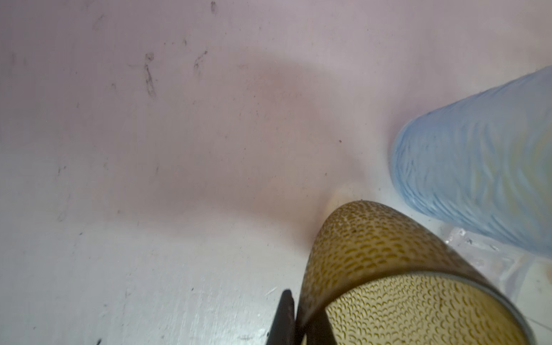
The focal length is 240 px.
Estimate, in the real 3D scene, the distance from the point at (x=152, y=124) to the point at (x=301, y=314).
(A) 11.7 cm
(B) 24.3 cm
A

I'd like the distance from the camera to the point at (x=152, y=124).
(A) 49.4 cm
(B) 26.0 cm
(C) 13.6 cm
C

Would you say the point at (x=191, y=177) or the point at (x=461, y=55) is farther from the camera?
(A) the point at (x=461, y=55)
(B) the point at (x=191, y=177)
A

Estimate the distance from the camera to the point at (x=19, y=62).
(A) 9.1 cm
(B) 12.8 cm
(C) 25.4 cm
(D) 18.0 cm
B

Depth of the point at (x=126, y=297) from the viewer?
(A) 13.7 cm
(B) 8.7 cm
A

